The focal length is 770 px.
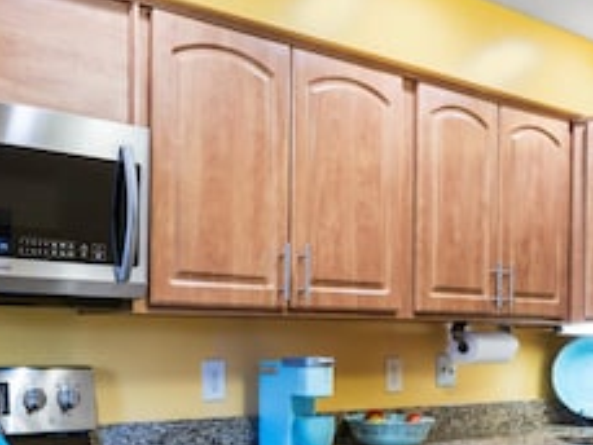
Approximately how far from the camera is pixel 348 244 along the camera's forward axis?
2.32m

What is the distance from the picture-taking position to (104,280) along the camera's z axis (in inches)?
68.6

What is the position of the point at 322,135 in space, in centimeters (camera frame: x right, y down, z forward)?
(6, -24, 231)

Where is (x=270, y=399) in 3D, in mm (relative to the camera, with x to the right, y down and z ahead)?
(-82, 530, 2262)

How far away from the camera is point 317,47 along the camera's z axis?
7.69 feet

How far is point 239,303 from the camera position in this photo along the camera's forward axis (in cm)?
204

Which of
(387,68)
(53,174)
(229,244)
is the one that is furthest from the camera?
(387,68)

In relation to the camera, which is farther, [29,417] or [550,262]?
[550,262]

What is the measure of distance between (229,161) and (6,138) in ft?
2.06

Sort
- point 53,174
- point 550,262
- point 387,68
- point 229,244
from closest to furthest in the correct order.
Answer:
point 53,174 → point 229,244 → point 387,68 → point 550,262

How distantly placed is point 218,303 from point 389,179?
74 cm

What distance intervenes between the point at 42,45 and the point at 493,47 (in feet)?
6.12

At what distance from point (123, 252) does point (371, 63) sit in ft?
3.52

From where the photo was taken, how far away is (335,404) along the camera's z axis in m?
2.62

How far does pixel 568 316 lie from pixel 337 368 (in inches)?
37.2

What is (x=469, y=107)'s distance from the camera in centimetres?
276

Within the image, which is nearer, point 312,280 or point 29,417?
point 29,417

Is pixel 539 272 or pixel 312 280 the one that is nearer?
pixel 312 280

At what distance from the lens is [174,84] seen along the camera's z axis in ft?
6.58

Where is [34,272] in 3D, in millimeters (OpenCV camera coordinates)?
(-577, 109, 1631)

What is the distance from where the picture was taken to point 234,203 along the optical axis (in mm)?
2072

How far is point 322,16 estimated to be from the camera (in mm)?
2560

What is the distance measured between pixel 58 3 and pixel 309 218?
0.87 metres
